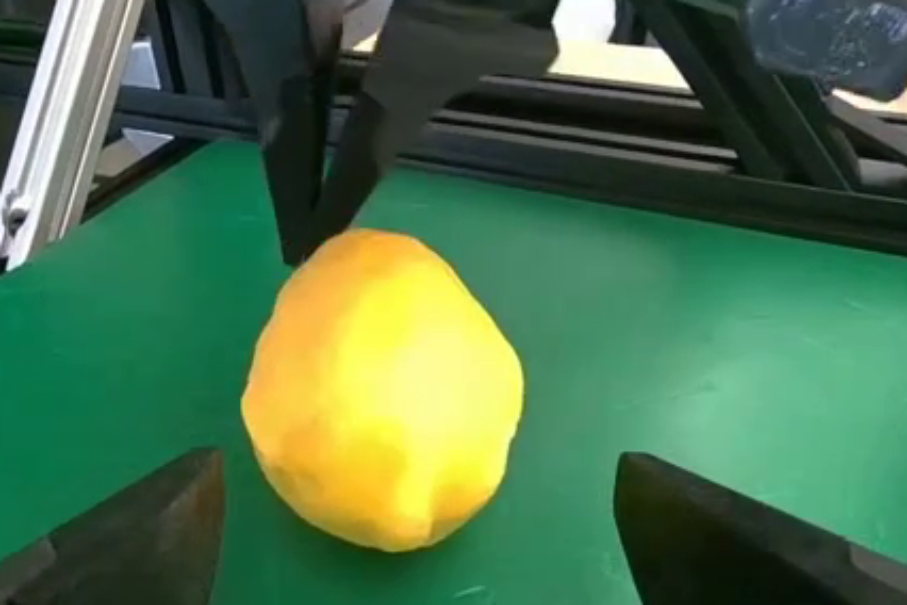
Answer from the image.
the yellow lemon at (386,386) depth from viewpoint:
4.4 in
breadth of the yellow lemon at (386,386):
2.1 in
